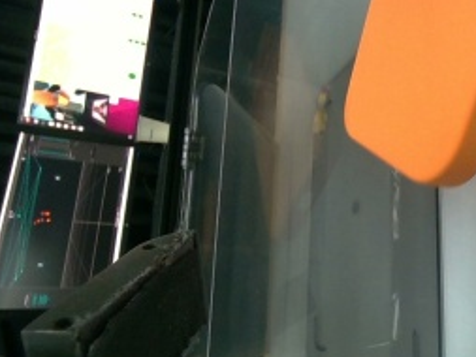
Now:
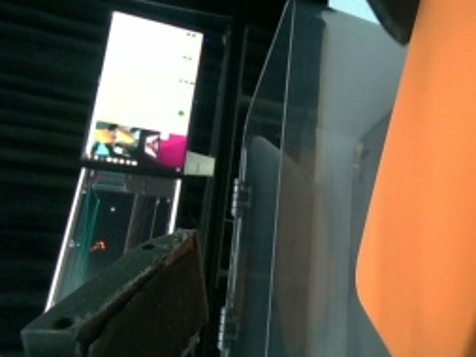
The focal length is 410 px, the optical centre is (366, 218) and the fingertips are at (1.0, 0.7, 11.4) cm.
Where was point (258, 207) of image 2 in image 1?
[212, 160]
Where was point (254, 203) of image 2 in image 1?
[208, 156]
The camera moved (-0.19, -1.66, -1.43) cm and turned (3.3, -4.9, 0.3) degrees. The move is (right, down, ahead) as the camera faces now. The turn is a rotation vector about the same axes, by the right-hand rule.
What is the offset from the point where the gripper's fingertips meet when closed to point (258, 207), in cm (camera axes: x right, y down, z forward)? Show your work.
In image 1: (212, 160)
Lens distortion: small
Corrected for the turn = (212, 160) rotated by (-3.3, 4.9, -0.3) degrees = (251, 186)
Shift in y = 186 - 207 = -21 px
Pixels from centre = 186 - 218 = -32 px
Depth = (focal length · move down - pixels from centre · move ahead) / shift = (410 · (-1.66) - (-32) · (-1.43)) / (-21) = (-680.6 - 45.76) / (-21) = -726.36 / (-21) = 34.6 cm
Right of the camera = (x - centre x) · depth / focal length = (258 - 366) · 34.6 / 410 = -9.1 cm
Down from the camera = (y - centre y) · depth / focal length = (207 - 218) · 34.6 / 410 = -0.9 cm
Offset = (right, down, depth) - fingertips = (-9.1, -0.9, 34.6) - (1.0, 0.7, 11.4) = (-10.1, -1.6, 23.2) cm
Is that point where the fingertips would close? no
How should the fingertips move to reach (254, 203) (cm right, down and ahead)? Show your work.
In image 1: (208, 156)
Lens distortion: small
Corrected for the turn = (208, 156) rotated by (-3.3, 4.9, -0.3) degrees = (248, 182)
Shift in y = 182 - 203 = -21 px
Pixels from centre = 182 - 218 = -36 px
Depth = (focal length · move down - pixels from centre · move ahead) / shift = (410 · (-1.66) - (-36) · (-1.43)) / (-21) = (-680.6 - 51.48) / (-21) = -732.08 / (-21) = 34.9 cm
Right of the camera = (x - centre x) · depth / focal length = (254 - 366) · 34.9 / 410 = -9.5 cm
Down from the camera = (y - centre y) · depth / focal length = (203 - 218) · 34.9 / 410 = -1.3 cm
Offset = (right, down, depth) - fingertips = (-9.5, -1.3, 34.9) - (1.0, 0.7, 11.4) = (-10.5, -2.0, 23.5) cm
Is that point where the fingertips would close? no
